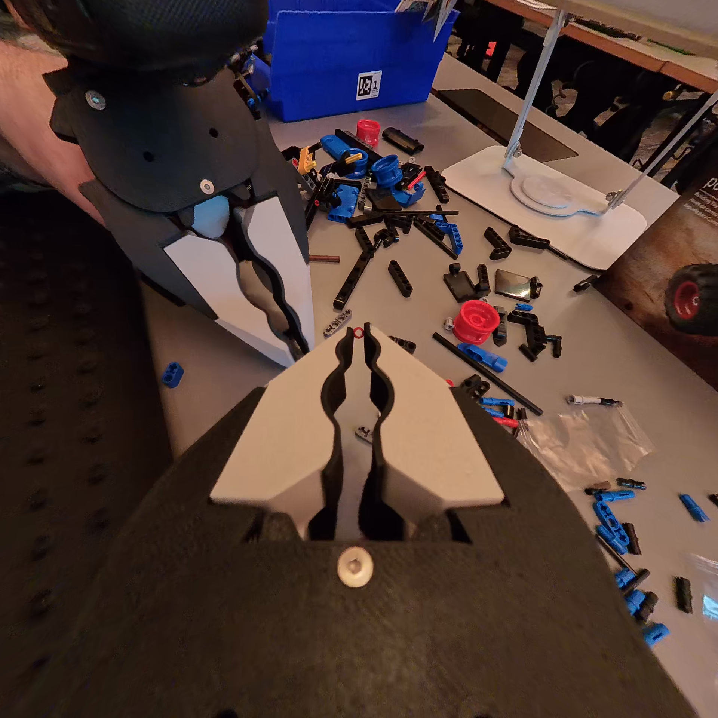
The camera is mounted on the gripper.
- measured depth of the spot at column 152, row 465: 6.1 inches.
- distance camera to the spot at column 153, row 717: 1.4 inches.
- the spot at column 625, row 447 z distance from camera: 8.1 inches.
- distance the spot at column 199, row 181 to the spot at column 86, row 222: 6.8 inches.
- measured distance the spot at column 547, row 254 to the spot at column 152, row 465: 15.2 inches.
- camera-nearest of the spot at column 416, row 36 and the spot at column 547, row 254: The spot at column 547, row 254.
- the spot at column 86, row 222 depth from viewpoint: 9.3 inches.
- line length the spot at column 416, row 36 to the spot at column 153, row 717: 24.3 inches.
